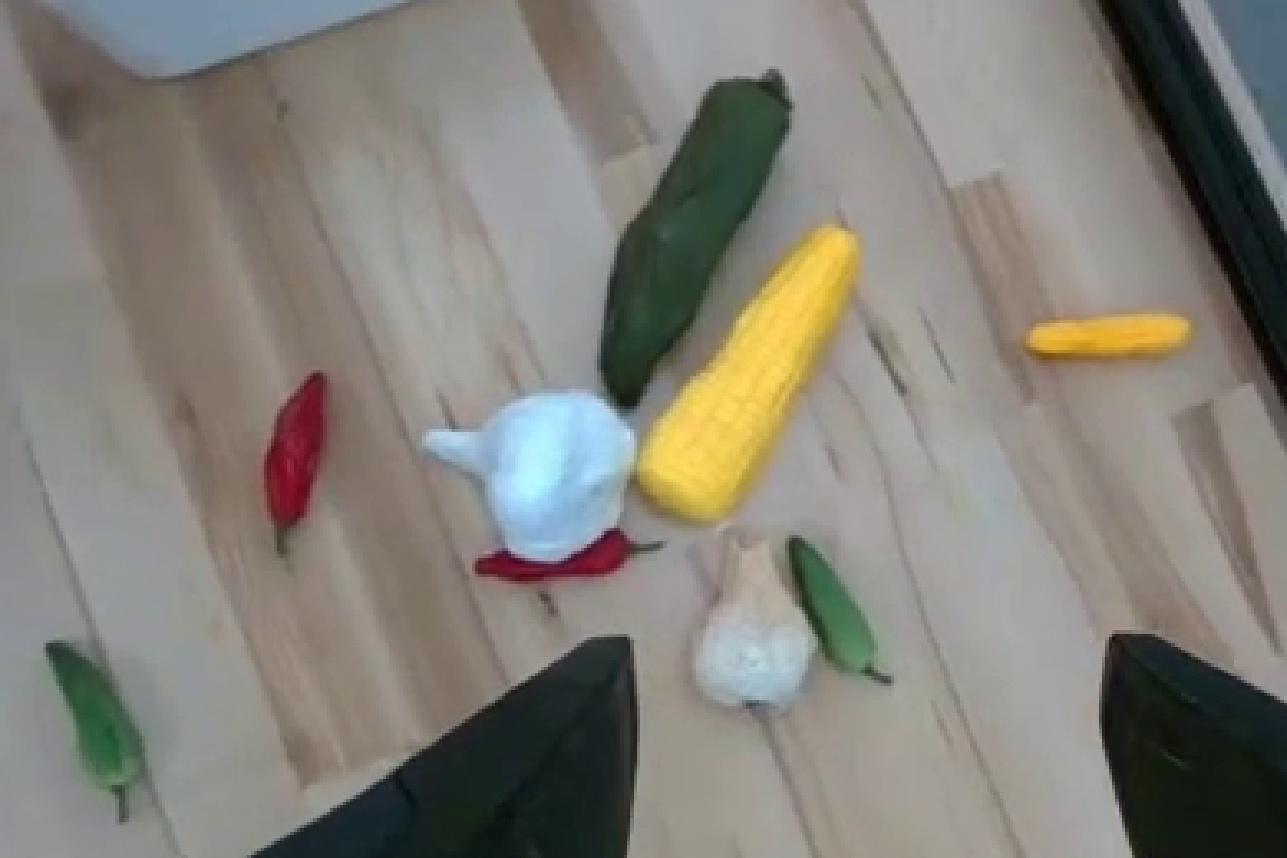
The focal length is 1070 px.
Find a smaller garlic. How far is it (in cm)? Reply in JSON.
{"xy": [754, 648], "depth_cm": 35.9}
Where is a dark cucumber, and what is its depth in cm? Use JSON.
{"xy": [674, 245], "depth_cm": 38.0}
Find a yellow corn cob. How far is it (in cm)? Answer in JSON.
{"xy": [717, 430], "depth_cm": 36.9}
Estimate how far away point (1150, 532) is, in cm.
42.0
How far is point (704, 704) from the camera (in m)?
0.389
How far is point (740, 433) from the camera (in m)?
0.370
